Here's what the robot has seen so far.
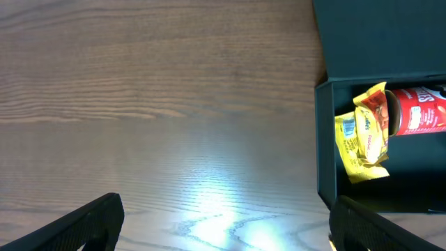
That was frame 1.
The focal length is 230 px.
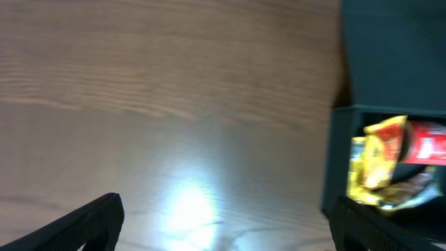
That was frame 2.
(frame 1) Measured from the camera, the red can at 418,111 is 0.29 meters away.
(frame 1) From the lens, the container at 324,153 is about 0.35 meters away.
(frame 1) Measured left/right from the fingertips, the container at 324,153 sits 0.15 meters to the right.
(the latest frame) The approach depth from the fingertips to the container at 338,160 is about 0.22 meters.
